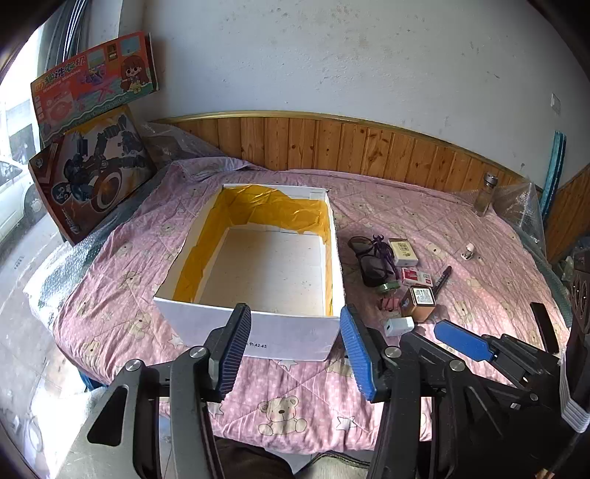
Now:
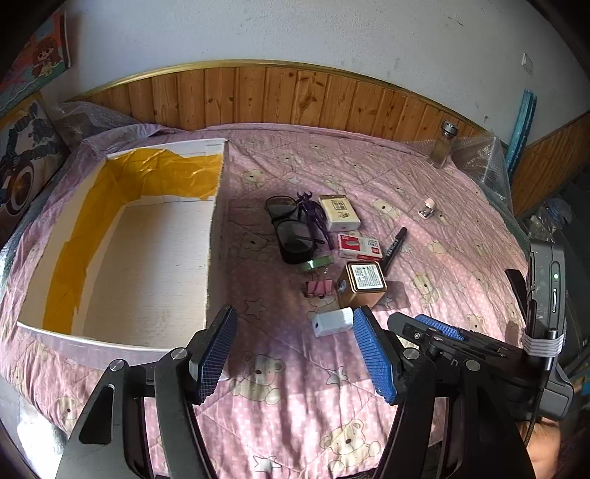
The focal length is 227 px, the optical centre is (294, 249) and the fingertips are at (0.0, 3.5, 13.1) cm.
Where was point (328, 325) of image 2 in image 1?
[397, 327]
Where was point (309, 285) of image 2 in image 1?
[383, 301]
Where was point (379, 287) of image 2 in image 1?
[431, 303]
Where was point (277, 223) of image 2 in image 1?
[360, 257]
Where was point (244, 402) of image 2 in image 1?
[336, 376]
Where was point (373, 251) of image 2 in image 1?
[426, 281]
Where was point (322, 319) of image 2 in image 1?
[392, 322]
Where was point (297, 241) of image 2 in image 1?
[373, 271]
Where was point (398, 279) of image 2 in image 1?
[443, 304]
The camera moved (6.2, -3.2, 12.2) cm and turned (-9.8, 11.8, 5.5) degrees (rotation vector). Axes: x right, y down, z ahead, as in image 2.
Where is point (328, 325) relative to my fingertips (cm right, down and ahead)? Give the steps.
In image 1: (397, 327)
Lens distortion: too large to triangulate
Estimated depth: about 23.9 cm
Right of the camera: about 3.7 cm
Down from the camera: about 8.4 cm
Offset = (right, down, depth) - fingertips = (3.7, 8.4, 23.9) - (0.0, 3.5, 13.1) = (3.7, 4.9, 10.8) cm
If I closed now, would that point be between the fingertips? no
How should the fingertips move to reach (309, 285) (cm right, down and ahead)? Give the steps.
In image 1: (383, 301)
Lens distortion: too large to triangulate
Estimated depth: about 28.6 cm
Right of the camera = (x - centre x) * depth / focal length = (309 - 294) * 28.6 / 227 = 1.9 cm
Down from the camera = (y - centre y) * depth / focal length = (285 - 249) * 28.6 / 227 = 4.5 cm
Offset = (right, down, depth) - fingertips = (1.9, 4.5, 28.6) - (0.0, 3.5, 13.1) = (1.9, 1.0, 15.5) cm
If I closed now, would that point be between the fingertips? no
